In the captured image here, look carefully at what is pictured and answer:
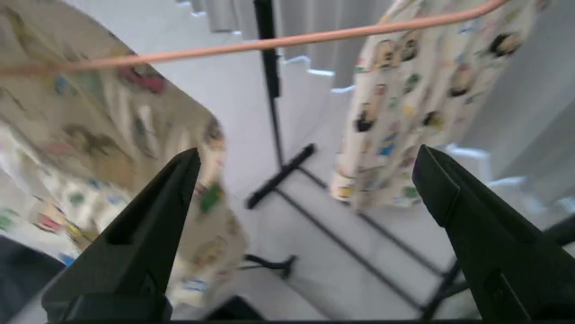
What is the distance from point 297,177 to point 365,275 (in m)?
0.467

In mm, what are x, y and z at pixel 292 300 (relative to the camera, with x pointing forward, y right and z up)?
(753, 15, -361)

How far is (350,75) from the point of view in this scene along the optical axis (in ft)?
4.815

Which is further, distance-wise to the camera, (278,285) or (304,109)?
(304,109)

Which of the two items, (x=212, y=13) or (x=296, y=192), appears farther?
(x=212, y=13)

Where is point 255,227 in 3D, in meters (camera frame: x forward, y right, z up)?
(1.136, -0.121, -0.257)

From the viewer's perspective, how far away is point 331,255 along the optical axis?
3.468 ft

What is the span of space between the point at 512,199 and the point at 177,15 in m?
2.252

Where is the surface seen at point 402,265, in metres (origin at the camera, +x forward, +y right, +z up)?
(1.028, 0.415, -0.369)

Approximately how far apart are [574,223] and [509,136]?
2.516ft

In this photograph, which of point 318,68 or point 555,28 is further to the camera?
point 318,68

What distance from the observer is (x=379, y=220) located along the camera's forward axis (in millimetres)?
1124

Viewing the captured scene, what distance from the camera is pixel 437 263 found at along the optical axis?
102.4cm

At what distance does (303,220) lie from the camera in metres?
1.139

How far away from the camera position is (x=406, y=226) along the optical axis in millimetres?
1108

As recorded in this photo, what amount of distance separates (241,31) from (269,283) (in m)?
1.532

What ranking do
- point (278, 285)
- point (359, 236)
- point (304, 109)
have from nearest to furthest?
point (278, 285) → point (359, 236) → point (304, 109)

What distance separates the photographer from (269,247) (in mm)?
1085

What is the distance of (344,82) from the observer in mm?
1514

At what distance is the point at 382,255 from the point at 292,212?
369 millimetres

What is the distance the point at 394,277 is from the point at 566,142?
2.399ft

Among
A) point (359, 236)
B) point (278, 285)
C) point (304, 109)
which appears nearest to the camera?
point (278, 285)

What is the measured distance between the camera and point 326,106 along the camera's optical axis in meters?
1.484
